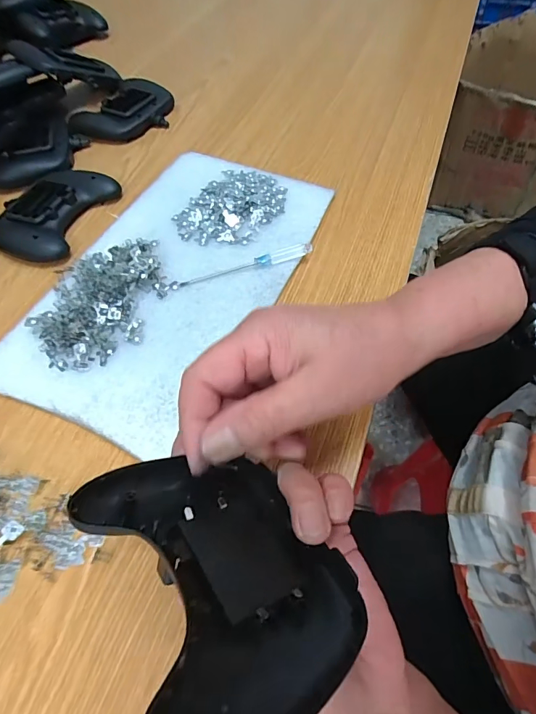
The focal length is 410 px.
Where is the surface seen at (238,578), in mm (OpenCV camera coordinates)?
(-11, 89, 177)

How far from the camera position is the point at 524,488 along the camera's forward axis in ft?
0.918

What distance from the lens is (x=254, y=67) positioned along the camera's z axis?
1.911 ft

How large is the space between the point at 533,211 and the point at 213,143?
1.234 ft

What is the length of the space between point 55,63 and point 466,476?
0.658 metres

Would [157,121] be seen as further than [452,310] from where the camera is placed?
Yes

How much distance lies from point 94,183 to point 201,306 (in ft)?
0.679

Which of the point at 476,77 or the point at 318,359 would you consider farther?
the point at 476,77

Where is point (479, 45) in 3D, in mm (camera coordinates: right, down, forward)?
(738, -1094, 1274)

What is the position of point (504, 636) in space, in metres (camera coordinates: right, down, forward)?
(0.159, 0.185, 0.277)

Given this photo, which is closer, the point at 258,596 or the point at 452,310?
the point at 258,596

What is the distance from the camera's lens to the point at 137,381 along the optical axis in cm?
32.1

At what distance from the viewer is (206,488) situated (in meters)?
0.213

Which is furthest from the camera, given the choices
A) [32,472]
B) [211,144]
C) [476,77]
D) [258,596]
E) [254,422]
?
[476,77]

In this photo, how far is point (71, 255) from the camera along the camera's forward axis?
1.349 ft

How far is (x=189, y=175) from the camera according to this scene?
44.5 cm

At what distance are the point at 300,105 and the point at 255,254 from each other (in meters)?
0.282

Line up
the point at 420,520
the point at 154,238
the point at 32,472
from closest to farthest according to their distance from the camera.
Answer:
the point at 32,472
the point at 154,238
the point at 420,520

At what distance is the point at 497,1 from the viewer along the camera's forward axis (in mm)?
1444

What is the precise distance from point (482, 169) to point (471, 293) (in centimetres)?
139.4

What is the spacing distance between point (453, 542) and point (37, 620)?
0.291 meters

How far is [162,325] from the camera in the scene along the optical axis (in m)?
0.346

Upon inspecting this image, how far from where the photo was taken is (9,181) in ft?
1.523
